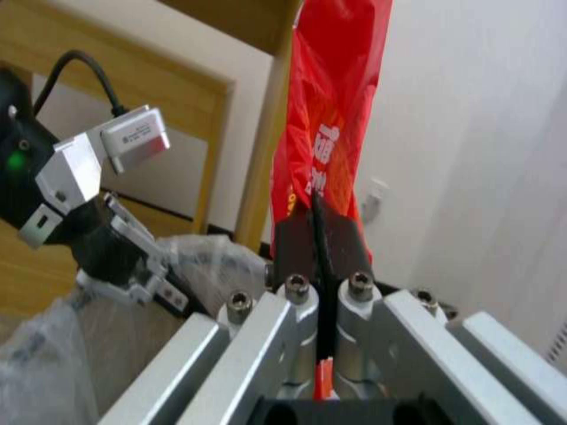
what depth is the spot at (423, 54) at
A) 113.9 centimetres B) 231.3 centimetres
A

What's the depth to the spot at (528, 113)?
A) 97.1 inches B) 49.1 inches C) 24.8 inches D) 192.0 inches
B

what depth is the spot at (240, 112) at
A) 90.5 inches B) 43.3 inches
B

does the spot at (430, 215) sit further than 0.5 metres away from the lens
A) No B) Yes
B

